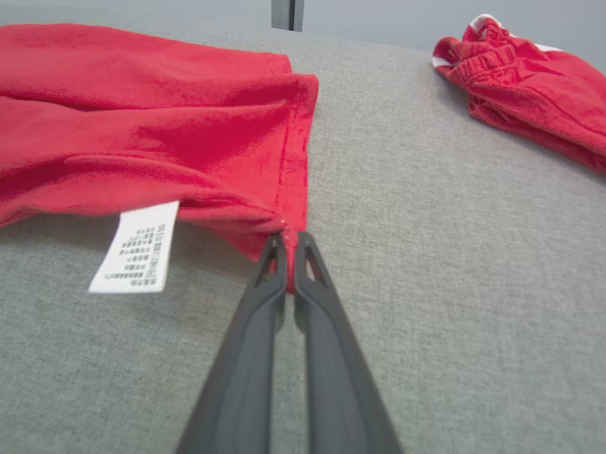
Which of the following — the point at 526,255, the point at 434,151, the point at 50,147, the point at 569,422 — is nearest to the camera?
the point at 569,422

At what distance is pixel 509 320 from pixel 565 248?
0.063 m

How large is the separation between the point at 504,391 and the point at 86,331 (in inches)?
6.47

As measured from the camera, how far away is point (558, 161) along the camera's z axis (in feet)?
0.698

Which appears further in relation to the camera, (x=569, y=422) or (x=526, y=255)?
(x=526, y=255)

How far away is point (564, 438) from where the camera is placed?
0.354 feet

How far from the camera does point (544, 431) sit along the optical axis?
109 millimetres

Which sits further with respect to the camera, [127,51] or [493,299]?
[127,51]

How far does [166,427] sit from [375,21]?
677mm

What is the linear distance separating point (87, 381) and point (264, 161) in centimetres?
12.7

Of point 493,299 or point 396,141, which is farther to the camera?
point 396,141

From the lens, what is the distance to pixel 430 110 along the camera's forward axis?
0.779 feet

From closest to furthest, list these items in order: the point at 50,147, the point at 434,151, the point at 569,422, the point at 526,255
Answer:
1. the point at 569,422
2. the point at 50,147
3. the point at 526,255
4. the point at 434,151

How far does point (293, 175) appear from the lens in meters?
0.169

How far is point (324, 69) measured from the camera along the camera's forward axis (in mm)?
266

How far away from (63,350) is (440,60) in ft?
1.164

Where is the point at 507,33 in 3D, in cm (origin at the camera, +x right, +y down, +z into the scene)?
(18.0, -17.2, 27.0)

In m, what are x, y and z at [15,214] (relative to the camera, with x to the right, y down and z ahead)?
(-0.134, -0.006, 0.136)

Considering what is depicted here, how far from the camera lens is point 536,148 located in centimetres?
22.0

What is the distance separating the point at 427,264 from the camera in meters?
0.149

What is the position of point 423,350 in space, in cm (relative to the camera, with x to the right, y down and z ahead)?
(4.8, 4.9, 12.5)

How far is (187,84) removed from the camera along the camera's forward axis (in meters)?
0.179

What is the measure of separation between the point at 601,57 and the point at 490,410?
0.721 m
